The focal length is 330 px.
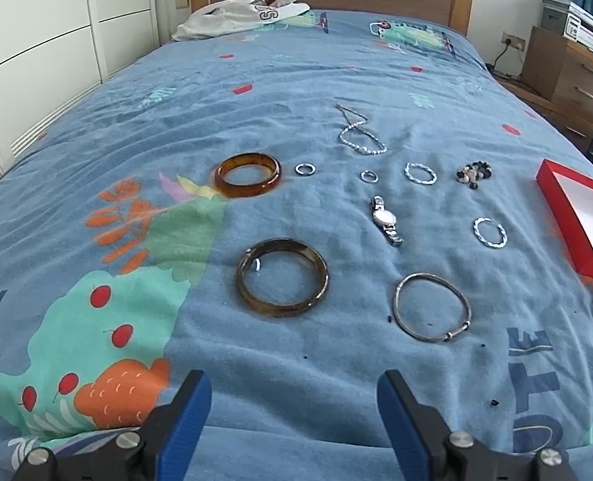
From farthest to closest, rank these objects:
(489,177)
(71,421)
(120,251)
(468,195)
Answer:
(489,177), (468,195), (120,251), (71,421)

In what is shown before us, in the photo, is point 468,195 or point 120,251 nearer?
point 120,251

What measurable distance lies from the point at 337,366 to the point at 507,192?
329 millimetres

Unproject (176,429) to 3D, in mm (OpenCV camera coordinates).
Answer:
(-33, 50, 74)

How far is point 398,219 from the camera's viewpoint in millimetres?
317

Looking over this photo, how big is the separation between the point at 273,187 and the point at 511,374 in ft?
0.95

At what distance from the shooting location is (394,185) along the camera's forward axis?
1.159 feet

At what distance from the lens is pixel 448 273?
0.27 metres

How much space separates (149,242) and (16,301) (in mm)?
164

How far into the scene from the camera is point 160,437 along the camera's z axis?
0.07m

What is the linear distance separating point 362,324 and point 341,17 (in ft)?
4.94

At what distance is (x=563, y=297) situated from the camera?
249mm

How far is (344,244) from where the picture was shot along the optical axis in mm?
291

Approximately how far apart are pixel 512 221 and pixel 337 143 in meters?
0.23

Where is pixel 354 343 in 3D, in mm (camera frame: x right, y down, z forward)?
(42, 72, 222)

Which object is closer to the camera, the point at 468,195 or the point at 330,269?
the point at 330,269

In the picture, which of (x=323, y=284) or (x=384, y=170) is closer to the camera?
(x=323, y=284)

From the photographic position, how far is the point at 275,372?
0.20 metres

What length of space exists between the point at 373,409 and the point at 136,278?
22.1cm

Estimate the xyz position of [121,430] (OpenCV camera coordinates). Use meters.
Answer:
(-0.115, 0.119, 0.164)

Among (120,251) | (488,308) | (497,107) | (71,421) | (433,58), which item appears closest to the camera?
(71,421)

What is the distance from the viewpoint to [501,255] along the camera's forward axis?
282 millimetres

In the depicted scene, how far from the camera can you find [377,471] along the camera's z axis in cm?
15.6
